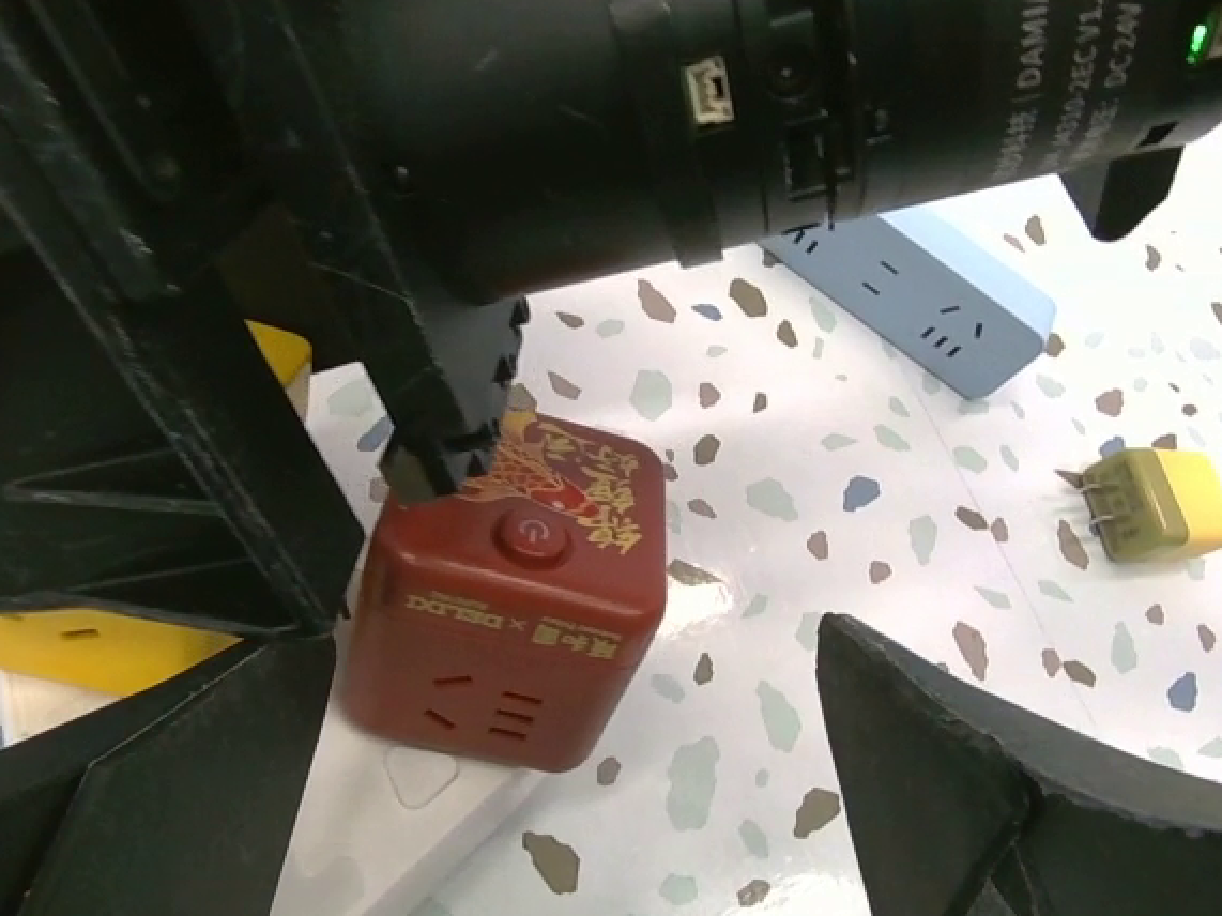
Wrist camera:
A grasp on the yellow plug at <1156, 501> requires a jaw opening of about 5 cm.
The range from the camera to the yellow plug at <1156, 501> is 31 cm.
